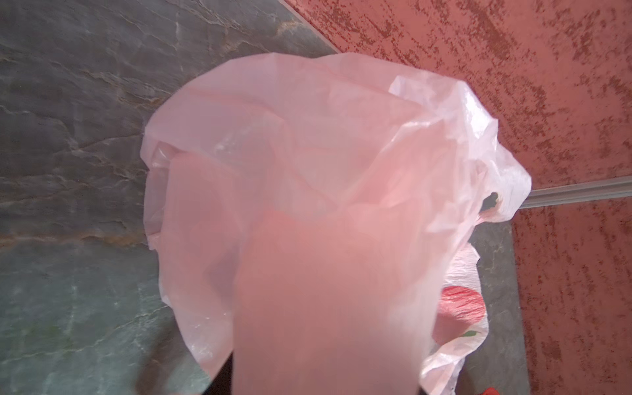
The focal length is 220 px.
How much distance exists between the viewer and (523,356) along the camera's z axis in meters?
0.477

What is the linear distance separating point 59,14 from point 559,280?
885mm

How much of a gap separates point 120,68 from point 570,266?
85.1cm

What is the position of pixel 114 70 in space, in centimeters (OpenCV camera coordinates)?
(-13.0, -7.7, 14.4)

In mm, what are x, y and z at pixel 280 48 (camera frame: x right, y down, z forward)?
(-34, -141, 228)

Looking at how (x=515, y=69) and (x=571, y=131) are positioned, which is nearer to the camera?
(x=515, y=69)

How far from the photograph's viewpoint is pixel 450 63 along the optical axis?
29.6 centimetres

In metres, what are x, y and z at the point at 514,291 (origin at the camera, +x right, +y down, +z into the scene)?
(0.462, 0.204, 0.508)

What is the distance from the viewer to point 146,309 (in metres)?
0.134

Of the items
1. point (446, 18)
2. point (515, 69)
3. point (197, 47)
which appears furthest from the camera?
point (515, 69)

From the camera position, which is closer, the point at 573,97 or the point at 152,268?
the point at 152,268

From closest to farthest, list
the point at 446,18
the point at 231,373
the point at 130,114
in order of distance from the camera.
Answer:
the point at 231,373 < the point at 130,114 < the point at 446,18

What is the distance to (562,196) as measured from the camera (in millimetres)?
548

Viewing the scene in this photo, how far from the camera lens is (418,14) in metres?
0.253

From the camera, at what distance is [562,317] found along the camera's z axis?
507mm

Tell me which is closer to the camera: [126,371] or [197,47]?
[126,371]

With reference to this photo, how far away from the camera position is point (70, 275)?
0.389 ft

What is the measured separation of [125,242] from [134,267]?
15 mm

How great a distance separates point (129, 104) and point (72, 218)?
0.239 feet

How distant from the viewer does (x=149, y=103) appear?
153 mm

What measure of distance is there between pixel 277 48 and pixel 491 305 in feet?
1.780

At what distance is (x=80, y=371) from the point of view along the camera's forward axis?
0.115 m

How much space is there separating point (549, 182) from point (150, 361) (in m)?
0.792
